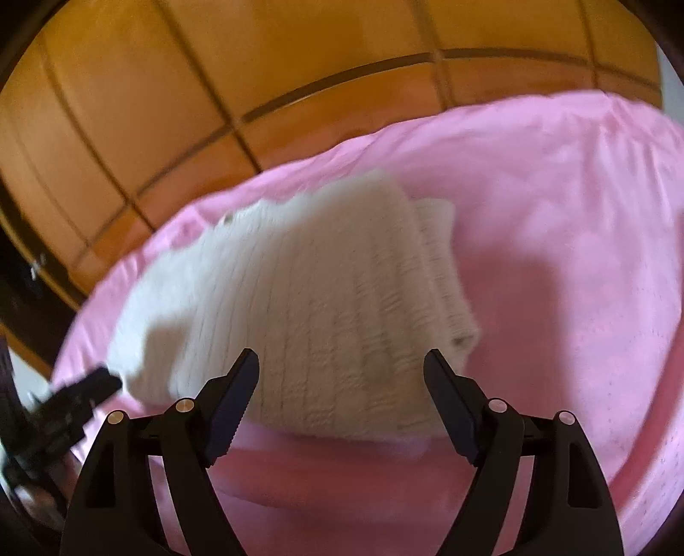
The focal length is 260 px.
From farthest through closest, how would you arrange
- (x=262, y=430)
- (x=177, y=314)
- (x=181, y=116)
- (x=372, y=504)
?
(x=181, y=116) > (x=177, y=314) > (x=262, y=430) > (x=372, y=504)

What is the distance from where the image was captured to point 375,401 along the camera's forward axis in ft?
0.402

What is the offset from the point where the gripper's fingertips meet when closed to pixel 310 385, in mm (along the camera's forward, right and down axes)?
(13, -18, 21)

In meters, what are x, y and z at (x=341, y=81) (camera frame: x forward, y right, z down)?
(0.322, 0.002, -0.316)

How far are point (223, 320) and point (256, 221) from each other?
12.6 centimetres

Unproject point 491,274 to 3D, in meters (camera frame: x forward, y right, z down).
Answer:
(0.167, 0.109, -0.007)

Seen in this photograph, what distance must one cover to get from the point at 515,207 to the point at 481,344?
5.36 inches

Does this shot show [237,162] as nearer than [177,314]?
No

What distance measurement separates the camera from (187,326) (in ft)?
0.735

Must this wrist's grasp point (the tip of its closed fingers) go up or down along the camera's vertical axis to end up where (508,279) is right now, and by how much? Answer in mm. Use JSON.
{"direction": "up", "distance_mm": 40}

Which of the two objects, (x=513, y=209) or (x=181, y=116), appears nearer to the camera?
(x=513, y=209)

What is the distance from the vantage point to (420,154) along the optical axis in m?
0.290

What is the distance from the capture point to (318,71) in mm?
311

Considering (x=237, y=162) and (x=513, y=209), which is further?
(x=237, y=162)

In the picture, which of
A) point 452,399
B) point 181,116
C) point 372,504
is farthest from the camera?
point 181,116

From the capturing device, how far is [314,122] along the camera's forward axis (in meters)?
0.378

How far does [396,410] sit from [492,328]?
83mm

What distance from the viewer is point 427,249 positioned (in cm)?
17.3

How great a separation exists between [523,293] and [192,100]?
550 millimetres

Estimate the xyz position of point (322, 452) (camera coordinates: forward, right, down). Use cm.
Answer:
(13.8, -1.1, 10.4)

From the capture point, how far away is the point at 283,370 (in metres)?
0.155

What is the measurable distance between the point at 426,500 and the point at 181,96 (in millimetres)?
608

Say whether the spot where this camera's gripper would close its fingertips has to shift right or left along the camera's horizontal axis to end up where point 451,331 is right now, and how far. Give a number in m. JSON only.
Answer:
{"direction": "right", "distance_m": 0.059}

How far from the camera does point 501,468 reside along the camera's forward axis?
43 mm

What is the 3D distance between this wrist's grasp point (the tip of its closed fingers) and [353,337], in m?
0.023

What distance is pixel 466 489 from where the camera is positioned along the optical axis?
0.092 metres

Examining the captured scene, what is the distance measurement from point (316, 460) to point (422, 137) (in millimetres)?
375
